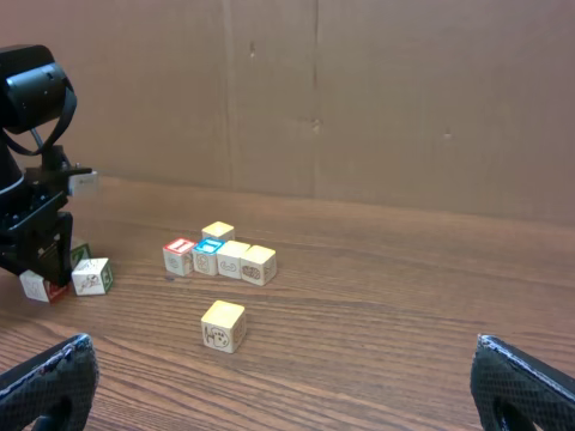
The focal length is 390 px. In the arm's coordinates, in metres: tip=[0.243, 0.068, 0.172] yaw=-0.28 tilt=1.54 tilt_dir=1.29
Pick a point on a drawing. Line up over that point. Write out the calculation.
Drawing: at (252, 271)
Going straight down, the gripper lands: below the picture
Gap right in the picture ≈ -0.037 m
Gap up in the picture ≈ 0.289 m
Picture right, in the arm's axes = (cos(yaw), sin(yaw)) = (cos(-0.28), sin(-0.28)) = (0.961, -0.276)
Picture up, in the arm's axes = (-sin(yaw), cos(yaw)) = (0.276, 0.961)
Move = gap right × picture right + gap up × picture up = -0.037 × (0.961, -0.276) + 0.289 × (0.276, 0.961) = (0.044, 0.288) m
Goal = tip + move = (0.243, 0.068) + (0.044, 0.288) = (0.287, 0.356) m
Length of the move = √(0.044² + 0.288²) = 0.291 m
Lined up already (within 0.02 m)? 0.291 ≥ 0.02, so no
